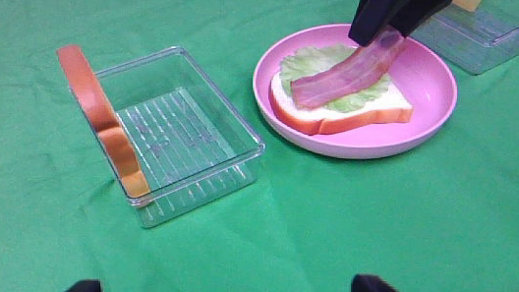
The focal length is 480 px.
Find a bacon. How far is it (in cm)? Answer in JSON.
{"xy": [371, 60], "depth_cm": 51.6}
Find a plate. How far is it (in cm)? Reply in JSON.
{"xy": [421, 75], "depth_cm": 54.4}
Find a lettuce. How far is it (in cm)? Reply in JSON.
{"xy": [310, 60], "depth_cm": 55.3}
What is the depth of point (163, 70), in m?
0.555
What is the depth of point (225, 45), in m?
0.630
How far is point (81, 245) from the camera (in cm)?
43.5
